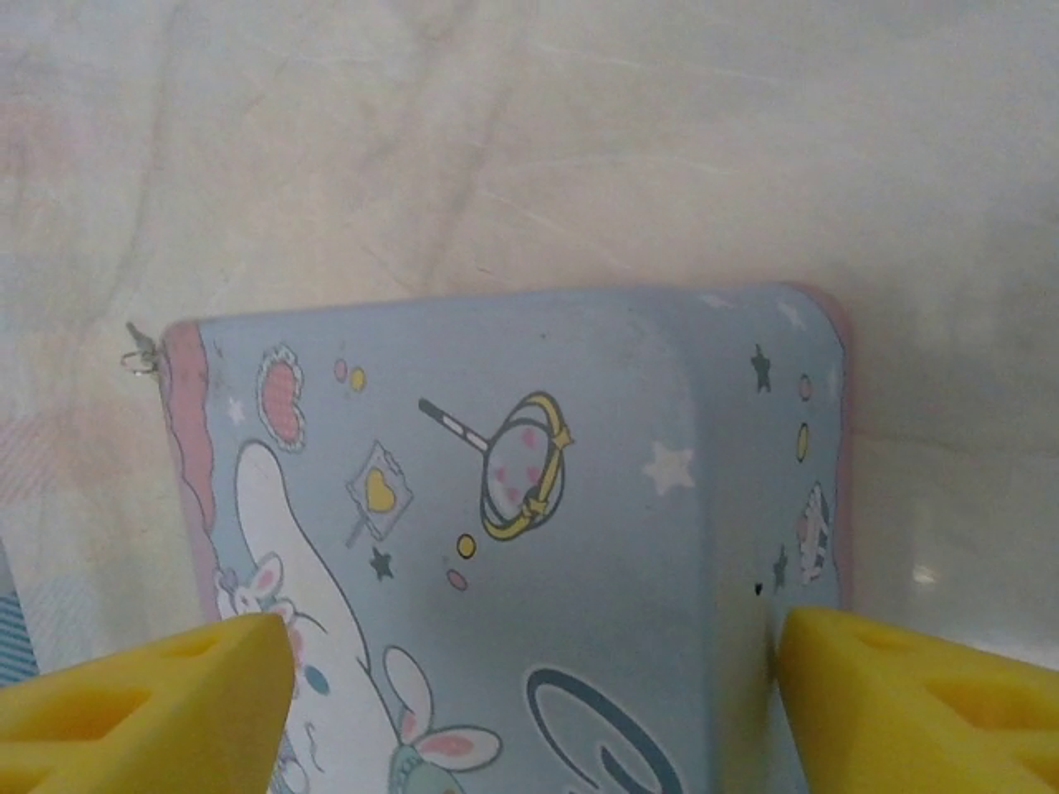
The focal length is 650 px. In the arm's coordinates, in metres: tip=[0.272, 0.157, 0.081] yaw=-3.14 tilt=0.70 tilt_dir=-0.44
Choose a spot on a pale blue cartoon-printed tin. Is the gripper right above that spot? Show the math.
Pale blue cartoon-printed tin: pixel (535, 521)
Going straight down, the gripper lands at: (532, 644)
Error right in the picture ≈ 0.004 m
Error up in the picture ≈ 0.021 m
Picture right, in the arm's axes = (cos(yaw), sin(yaw)) = (cos(-3.14), sin(-3.14)) = (-1.000, -0.002)
Picture up, in the arm's axes = (-sin(yaw), cos(yaw)) = (0.002, -1.000)
Move = error right × picture right + error up × picture up = 0.004 × (-1.000, -0.002) + 0.021 × (0.002, -1.000) = (-0.004, -0.021) m
New position = tip + move = (0.272, 0.157) + (-0.004, -0.021) = (0.268, 0.136) m
Distance to move = √((-0.004)² + (-0.021)²) = 0.021 m
Lined up (within 0.02 m)? 0.021 ≥ 0.02, so no
